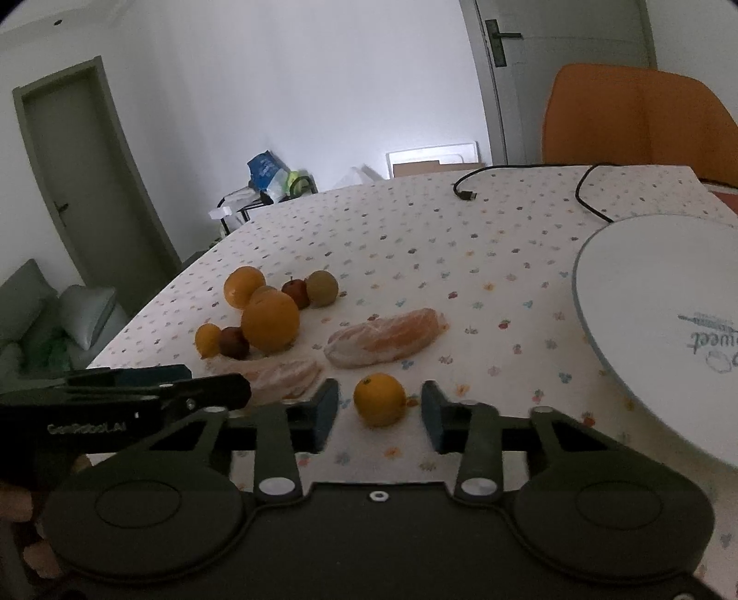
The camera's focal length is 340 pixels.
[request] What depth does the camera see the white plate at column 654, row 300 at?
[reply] 0.161 m.
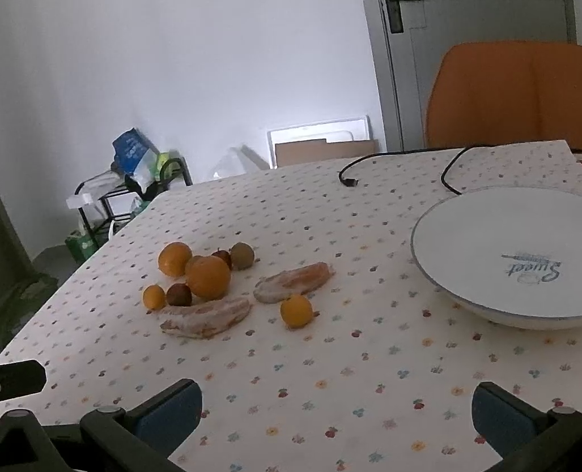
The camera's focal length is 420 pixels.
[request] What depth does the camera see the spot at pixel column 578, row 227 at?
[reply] 0.326 m.
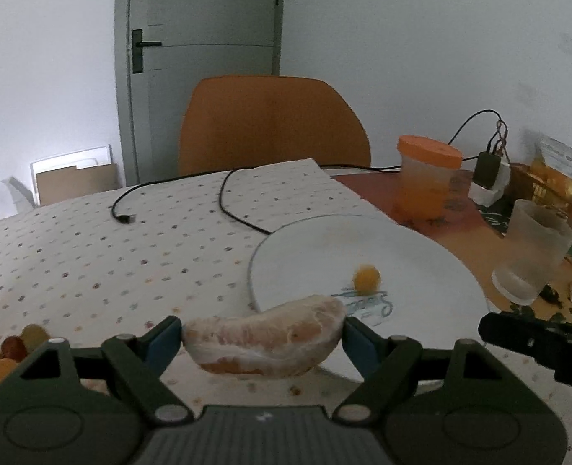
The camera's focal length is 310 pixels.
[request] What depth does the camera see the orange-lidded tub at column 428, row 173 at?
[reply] 0.397 m.
